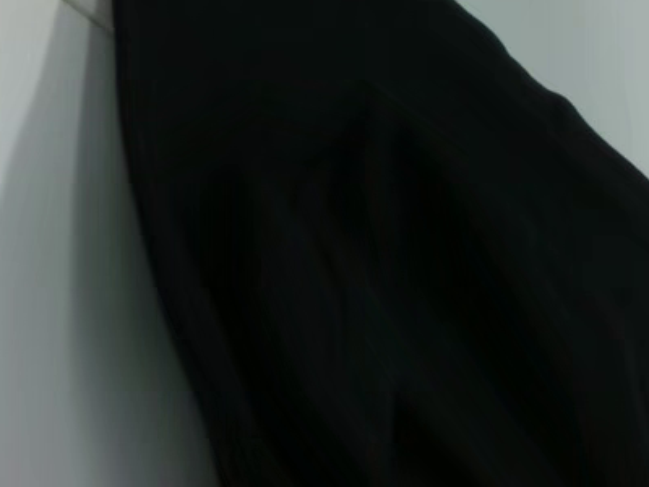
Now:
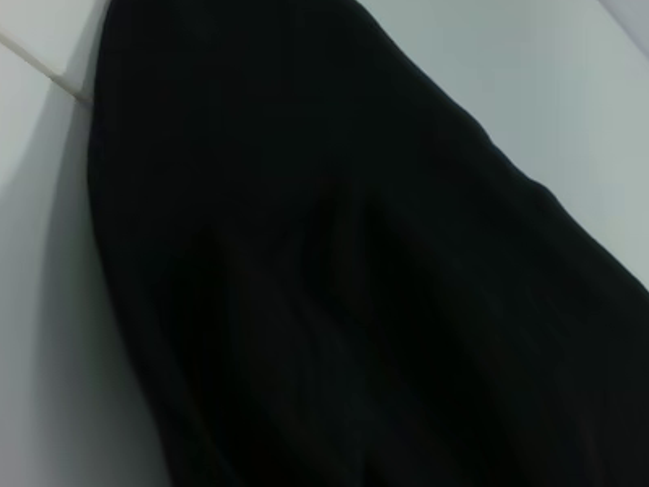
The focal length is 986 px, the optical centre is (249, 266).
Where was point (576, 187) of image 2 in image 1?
[603, 118]
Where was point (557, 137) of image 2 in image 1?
[583, 67]
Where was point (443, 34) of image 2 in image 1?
out of view
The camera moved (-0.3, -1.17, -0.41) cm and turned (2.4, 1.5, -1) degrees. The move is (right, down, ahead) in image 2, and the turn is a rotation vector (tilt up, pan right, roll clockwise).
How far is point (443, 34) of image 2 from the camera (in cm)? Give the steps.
Same point in image 1: out of view, so can't triangulate
Estimated depth ≈ 55.8 cm
